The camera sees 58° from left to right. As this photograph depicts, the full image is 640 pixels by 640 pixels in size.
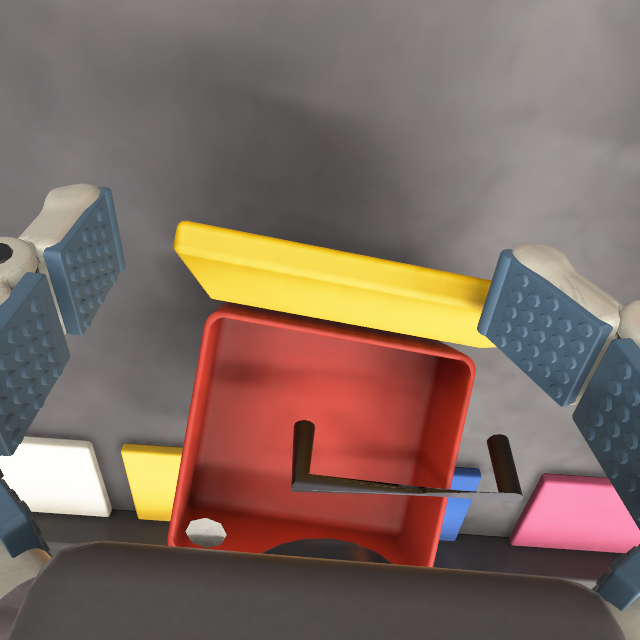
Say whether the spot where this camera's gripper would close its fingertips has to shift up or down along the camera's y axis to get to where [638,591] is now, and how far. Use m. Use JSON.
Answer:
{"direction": "down", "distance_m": 0.049}

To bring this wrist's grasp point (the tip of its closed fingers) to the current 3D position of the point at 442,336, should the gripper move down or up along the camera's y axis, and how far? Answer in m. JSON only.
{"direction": "down", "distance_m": 0.024}

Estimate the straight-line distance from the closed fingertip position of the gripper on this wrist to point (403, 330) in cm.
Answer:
9.9

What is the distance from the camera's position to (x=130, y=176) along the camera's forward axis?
248 millimetres

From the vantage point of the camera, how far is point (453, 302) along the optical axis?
138mm

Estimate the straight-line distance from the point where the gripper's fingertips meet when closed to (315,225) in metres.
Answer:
0.124

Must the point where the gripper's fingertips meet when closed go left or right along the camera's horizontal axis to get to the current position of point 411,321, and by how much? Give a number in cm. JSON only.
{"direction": "right", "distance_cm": 2.7}

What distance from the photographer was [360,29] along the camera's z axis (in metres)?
0.207

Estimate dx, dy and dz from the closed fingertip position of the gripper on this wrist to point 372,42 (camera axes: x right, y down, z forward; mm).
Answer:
(16, -84, 71)

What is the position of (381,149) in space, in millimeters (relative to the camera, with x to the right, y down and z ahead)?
(25, -70, 236)

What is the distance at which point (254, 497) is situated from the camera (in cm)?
30.0

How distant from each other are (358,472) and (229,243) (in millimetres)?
201

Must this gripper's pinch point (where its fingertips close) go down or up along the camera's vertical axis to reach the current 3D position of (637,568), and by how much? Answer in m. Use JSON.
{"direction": "down", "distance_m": 0.047}

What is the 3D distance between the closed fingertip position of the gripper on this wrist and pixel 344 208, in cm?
12.0

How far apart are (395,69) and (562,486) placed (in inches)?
11.08

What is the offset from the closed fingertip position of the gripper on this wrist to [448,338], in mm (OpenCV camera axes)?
(49, 25, 92)

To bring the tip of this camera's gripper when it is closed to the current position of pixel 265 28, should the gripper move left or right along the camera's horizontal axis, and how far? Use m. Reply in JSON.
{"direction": "left", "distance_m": 0.023}

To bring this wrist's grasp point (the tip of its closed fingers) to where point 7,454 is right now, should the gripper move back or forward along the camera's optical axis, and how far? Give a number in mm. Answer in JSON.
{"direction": "back", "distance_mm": 38}

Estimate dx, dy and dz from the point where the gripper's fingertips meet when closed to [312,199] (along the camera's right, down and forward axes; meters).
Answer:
(-0.006, -0.035, 0.113)

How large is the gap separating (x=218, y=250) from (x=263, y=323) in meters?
0.113
